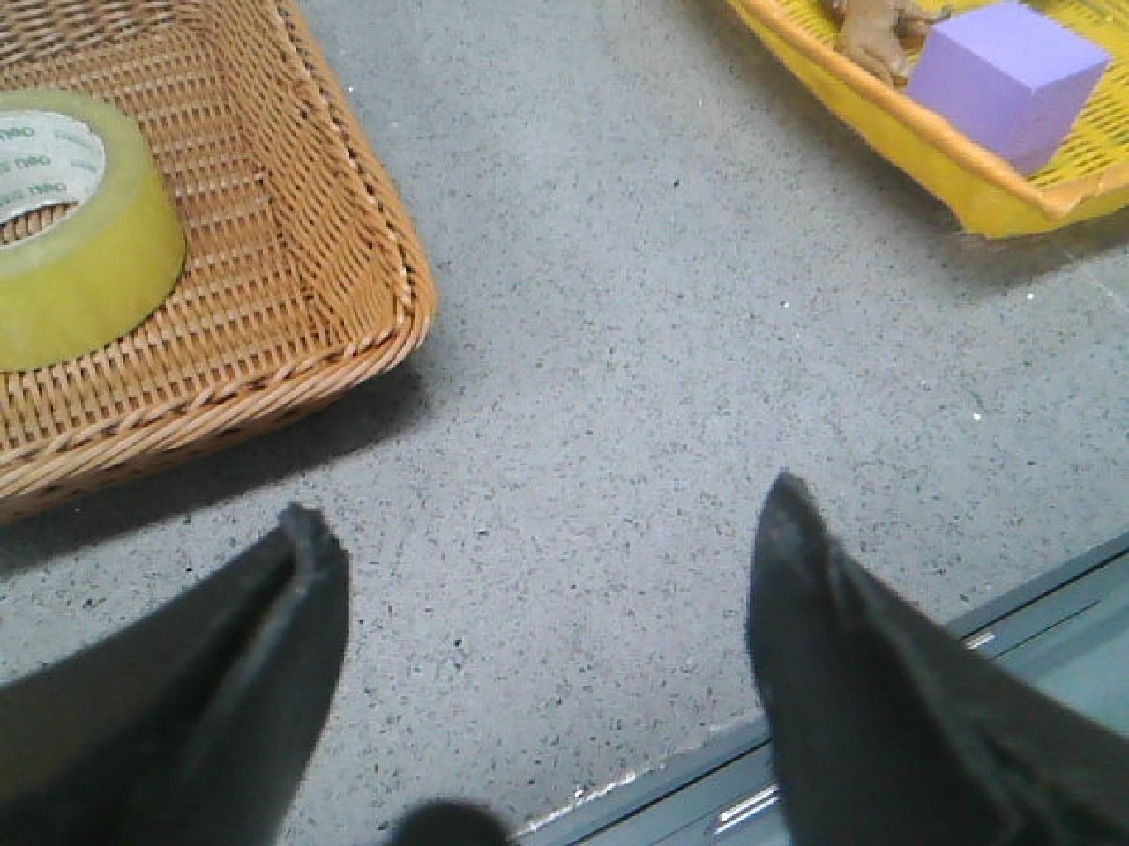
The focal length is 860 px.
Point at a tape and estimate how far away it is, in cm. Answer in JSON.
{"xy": [89, 277], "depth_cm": 32.3}
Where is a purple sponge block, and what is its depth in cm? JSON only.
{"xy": [1009, 74], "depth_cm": 38.2}
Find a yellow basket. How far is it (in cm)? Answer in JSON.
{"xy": [997, 201], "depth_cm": 36.5}
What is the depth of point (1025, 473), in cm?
35.0
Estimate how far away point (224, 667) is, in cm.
7.9
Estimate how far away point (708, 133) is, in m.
0.470
